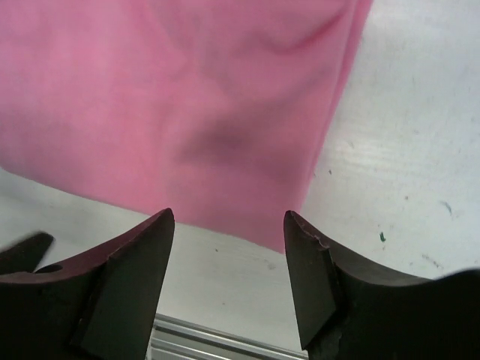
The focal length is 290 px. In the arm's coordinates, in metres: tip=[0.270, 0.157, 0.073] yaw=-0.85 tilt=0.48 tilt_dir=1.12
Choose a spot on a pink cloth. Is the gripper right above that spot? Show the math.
Pink cloth: pixel (192, 106)
Spot straight below the gripper: (250, 169)
Gap right in the image ≈ -0.039 m
Gap up in the image ≈ 0.042 m
Image right, in the arm's axes = (cos(yaw), sin(yaw)) = (cos(-0.85), sin(-0.85)) = (0.660, -0.751)
Image up, in the arm's axes = (-sin(yaw), cos(yaw)) = (0.751, 0.660)
Move = gap right × image right + gap up × image up = -0.039 × (0.660, -0.751) + 0.042 × (0.751, 0.660) = (0.006, 0.057) m
Target = tip + move = (0.270, 0.157) + (0.006, 0.057) = (0.276, 0.214) m
Length of the move = √(0.006² + 0.057²) = 0.057 m
Lined up (within 0.02 m)? 0.057 ≥ 0.02, so no
